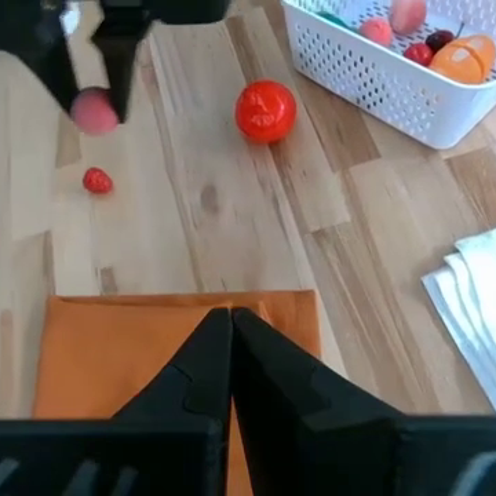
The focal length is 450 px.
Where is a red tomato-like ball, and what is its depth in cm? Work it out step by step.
Pixel: (265, 112)
Edge pixels: (265, 80), (265, 143)
Apparent size = 143 - 80 = 63 px
Actual size ≈ 5.4 cm
Depth = focal length · actual size / apparent size = 450 · 5.4 / 63 = 38.6 cm
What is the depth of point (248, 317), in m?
0.099
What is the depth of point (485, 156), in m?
0.365
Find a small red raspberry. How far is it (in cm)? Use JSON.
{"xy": [98, 181], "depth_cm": 42.4}
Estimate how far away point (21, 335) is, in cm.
39.5
